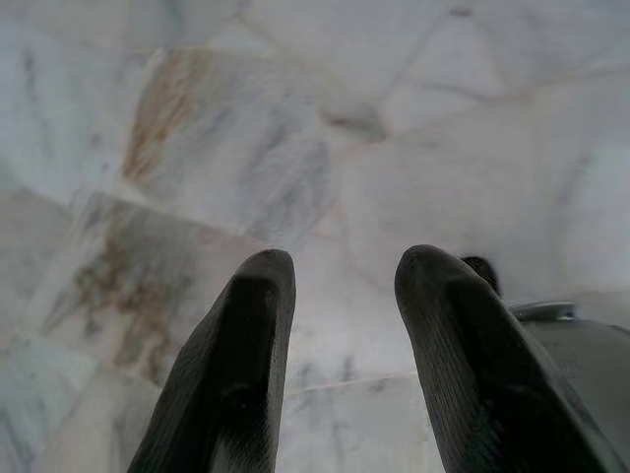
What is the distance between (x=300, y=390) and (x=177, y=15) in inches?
30.50

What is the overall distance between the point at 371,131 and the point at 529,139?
9.84 inches

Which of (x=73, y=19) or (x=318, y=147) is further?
(x=73, y=19)

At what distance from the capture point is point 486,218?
25.24 inches

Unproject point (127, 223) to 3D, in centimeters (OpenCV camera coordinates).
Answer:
(-39.2, -2.9, 83.0)

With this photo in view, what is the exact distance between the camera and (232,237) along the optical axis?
2.487 ft

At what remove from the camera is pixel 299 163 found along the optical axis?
0.719m

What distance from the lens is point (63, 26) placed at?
868 mm

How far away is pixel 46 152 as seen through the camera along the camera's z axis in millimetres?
878

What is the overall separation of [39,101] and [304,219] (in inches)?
26.36

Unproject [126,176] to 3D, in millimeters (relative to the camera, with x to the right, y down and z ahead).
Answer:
(-395, -126, 831)

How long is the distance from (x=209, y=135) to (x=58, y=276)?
0.459 metres

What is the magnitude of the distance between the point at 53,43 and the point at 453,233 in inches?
36.50

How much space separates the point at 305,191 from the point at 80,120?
1.758 feet

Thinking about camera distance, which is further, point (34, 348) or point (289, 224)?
point (34, 348)

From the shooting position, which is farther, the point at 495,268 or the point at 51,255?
the point at 51,255

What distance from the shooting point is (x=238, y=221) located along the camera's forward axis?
0.755 metres

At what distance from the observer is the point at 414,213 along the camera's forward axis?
0.668 meters

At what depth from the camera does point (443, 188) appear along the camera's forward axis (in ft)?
2.162

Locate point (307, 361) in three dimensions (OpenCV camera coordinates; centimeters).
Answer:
(-1.6, 21.9, 70.9)

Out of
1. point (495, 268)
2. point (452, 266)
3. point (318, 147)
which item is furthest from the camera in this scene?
point (318, 147)

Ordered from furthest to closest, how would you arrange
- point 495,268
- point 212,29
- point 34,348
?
point 34,348, point 212,29, point 495,268

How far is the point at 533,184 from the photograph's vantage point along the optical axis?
624 mm
